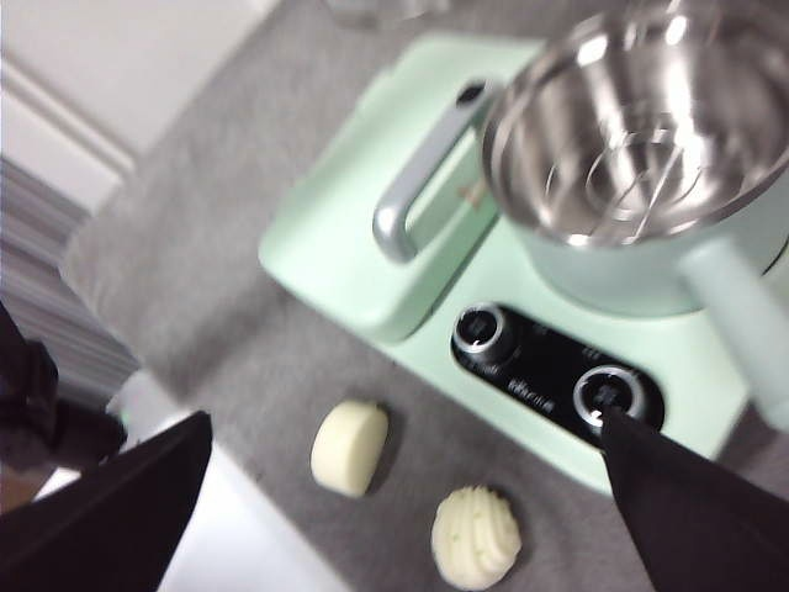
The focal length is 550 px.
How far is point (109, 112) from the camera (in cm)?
142.3
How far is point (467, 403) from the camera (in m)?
0.342
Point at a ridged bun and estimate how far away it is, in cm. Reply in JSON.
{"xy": [475, 538], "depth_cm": 33.0}
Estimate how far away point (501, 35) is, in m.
0.578
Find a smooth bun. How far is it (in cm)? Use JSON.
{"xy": [348, 448], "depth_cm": 38.4}
